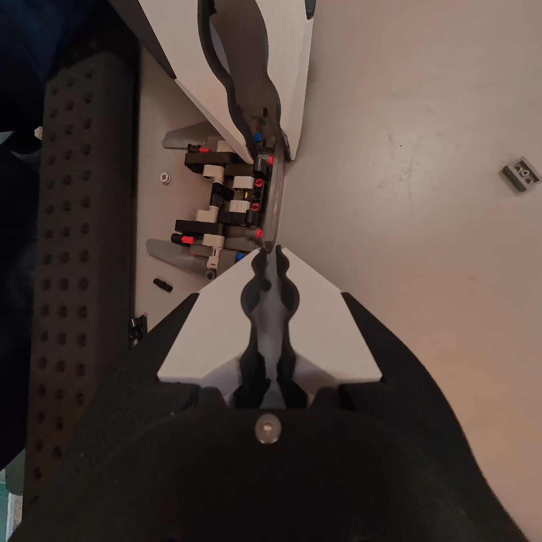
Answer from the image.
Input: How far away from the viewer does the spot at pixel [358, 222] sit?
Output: About 0.142 metres
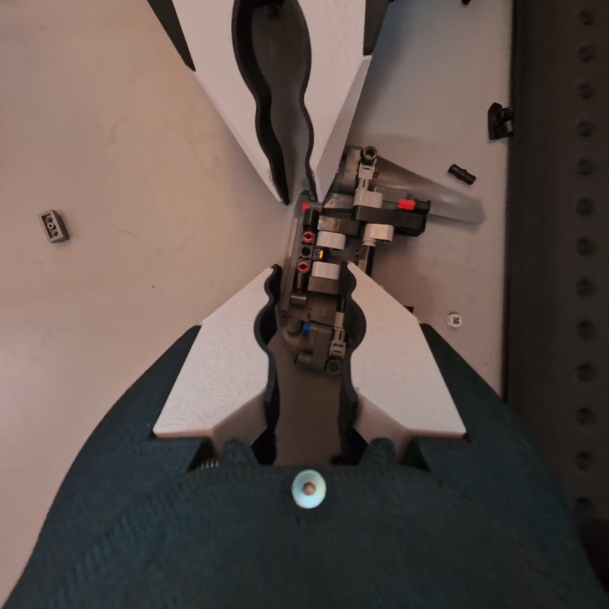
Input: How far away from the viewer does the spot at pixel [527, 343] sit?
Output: About 0.148 metres
